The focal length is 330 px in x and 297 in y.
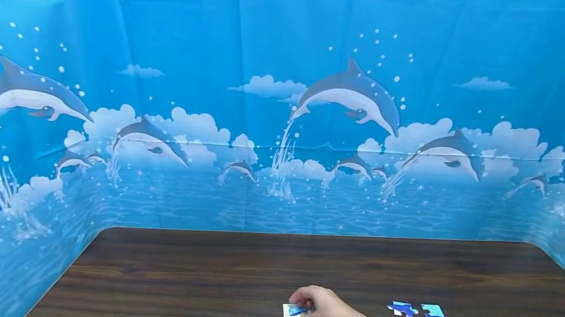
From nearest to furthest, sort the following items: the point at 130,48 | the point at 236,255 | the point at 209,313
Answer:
the point at 209,313
the point at 130,48
the point at 236,255

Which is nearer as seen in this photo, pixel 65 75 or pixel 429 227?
pixel 65 75

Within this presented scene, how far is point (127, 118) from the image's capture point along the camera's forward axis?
63.5cm

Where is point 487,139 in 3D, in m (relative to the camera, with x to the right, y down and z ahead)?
(0.372, -0.036, 0.621)

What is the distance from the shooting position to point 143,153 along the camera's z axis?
2.188ft

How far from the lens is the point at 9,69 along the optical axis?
0.515 m

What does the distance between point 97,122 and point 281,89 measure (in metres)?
0.374

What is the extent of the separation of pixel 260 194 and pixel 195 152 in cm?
16.8

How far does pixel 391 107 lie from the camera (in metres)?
0.596

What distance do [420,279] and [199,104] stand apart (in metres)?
0.556

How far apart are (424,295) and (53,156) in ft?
2.432

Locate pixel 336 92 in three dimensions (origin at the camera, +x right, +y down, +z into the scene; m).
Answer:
(0.093, -0.126, 0.591)

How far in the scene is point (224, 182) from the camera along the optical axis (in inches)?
27.15

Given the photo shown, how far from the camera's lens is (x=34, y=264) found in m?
0.548

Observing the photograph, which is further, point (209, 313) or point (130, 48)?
point (130, 48)

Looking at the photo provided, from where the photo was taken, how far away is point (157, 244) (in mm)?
741

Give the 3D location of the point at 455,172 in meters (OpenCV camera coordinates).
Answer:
(0.338, 0.031, 0.656)

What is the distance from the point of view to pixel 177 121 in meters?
0.630

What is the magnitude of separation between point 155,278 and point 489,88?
0.706 meters

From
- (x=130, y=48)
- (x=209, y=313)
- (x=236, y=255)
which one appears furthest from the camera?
(x=236, y=255)

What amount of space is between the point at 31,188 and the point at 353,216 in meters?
0.624

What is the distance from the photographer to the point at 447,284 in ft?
1.979
